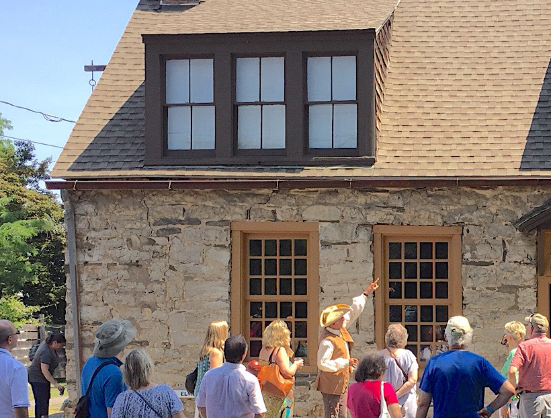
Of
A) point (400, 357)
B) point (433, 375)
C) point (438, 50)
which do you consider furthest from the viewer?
point (438, 50)

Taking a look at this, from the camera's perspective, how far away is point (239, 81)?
511 inches

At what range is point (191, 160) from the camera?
12.8 m

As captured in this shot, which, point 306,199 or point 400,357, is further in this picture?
point 306,199

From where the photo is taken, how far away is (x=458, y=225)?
11.8m

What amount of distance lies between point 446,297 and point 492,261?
83cm

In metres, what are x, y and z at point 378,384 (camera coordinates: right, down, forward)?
(0.87, 1.49, 7.45)

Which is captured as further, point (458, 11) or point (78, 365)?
point (458, 11)

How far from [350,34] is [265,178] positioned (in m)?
2.36

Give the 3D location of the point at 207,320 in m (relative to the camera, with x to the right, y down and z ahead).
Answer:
(-0.93, 1.53, 12.29)

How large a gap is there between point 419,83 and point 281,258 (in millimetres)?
3576

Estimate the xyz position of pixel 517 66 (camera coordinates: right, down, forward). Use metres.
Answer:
(3.73, -2.20, 13.60)

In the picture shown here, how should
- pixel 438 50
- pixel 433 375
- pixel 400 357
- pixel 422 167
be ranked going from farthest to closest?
pixel 438 50 > pixel 422 167 > pixel 400 357 > pixel 433 375

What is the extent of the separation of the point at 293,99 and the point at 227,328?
13.4 feet

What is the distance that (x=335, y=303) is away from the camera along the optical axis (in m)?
12.0

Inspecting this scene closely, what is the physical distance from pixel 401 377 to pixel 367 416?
2.32m

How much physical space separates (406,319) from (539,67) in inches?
180

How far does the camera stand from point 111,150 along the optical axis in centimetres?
1314

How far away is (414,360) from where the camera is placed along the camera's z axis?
9.58 m

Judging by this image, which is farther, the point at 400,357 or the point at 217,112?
the point at 217,112

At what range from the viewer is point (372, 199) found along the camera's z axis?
12.0 metres

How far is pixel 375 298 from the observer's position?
11970 mm

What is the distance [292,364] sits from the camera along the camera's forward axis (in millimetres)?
10119
